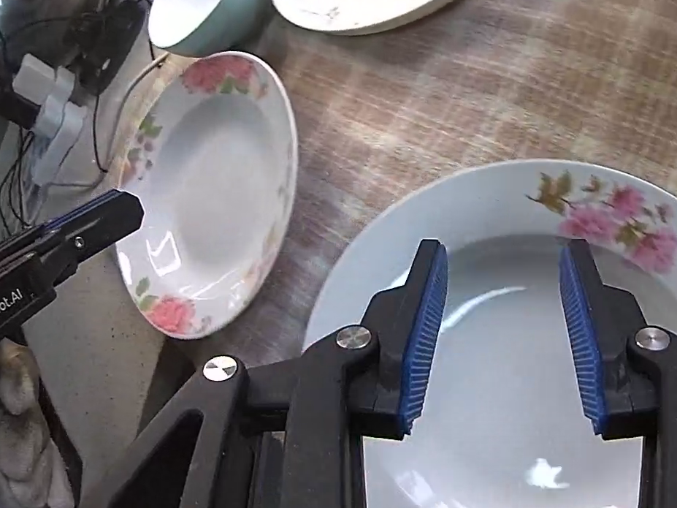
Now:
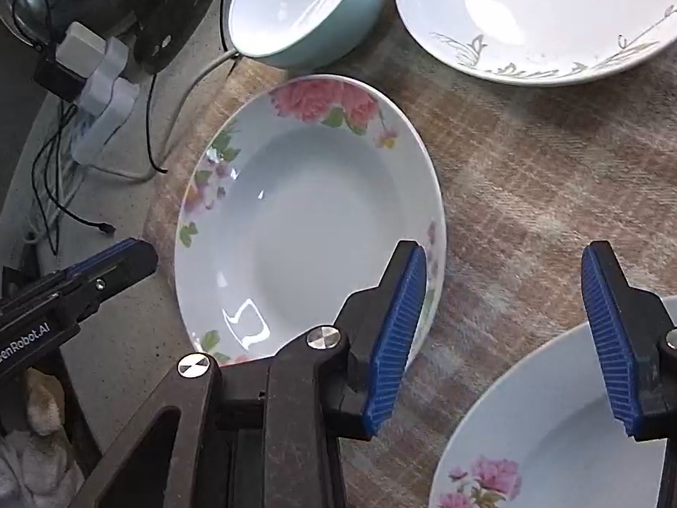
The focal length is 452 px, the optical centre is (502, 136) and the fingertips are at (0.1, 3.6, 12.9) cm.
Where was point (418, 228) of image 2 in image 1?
[282, 156]
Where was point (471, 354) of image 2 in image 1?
[334, 258]
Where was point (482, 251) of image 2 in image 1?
[339, 171]
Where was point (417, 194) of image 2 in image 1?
[282, 130]
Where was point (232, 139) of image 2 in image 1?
[155, 119]
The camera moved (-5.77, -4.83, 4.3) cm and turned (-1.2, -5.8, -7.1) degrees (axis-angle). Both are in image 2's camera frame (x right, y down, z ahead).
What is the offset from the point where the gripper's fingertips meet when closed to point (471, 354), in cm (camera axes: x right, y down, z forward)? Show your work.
Match in image 1: (334, 258)
Lens distortion: too large to triangulate
Depth ≈ 18.5 cm
Right of the camera ≈ -1.4 cm
Down from the camera ≈ 9.8 cm
From the fingertips = (right, down, depth) - fingertips = (-1.4, 9.8, 18.5) - (0.1, 3.6, 12.9) = (-1.5, 6.2, 5.6) cm
Between the fingers? no
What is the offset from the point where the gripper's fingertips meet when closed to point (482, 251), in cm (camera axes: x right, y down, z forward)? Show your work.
Match in image 1: (339, 171)
Lens distortion: small
With the camera's turn undone = (339, 171) rotated by (1.2, 5.8, 7.1) degrees = (387, 144)
Shift in y = 144 - 251 = -107 px
Pixels from centre = 144 - 136 = 8 px
Depth = (focal length · move down - pixels from centre · move ahead) / shift = (452 · (-4.83) - 8 · 4.3) / (-107) = (-2183.16 - 34.4) / (-107) = -2217.56 / (-107) = 20.7 cm
Right of the camera ≈ -1.0 cm
Down from the camera ≈ 5.4 cm
From the fingertips = (right, down, depth) - fingertips = (-1.0, 5.4, 20.7) - (0.1, 3.6, 12.9) = (-1.1, 1.8, 7.8) cm
Between the fingers? no
